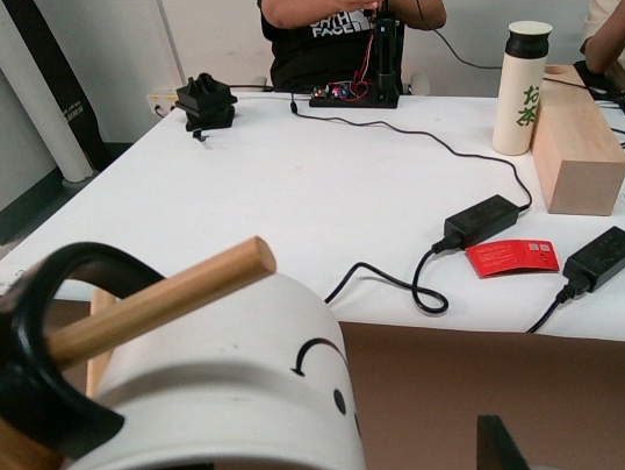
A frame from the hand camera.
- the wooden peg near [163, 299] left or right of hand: Left
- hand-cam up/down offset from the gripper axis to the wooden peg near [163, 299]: 57 mm up
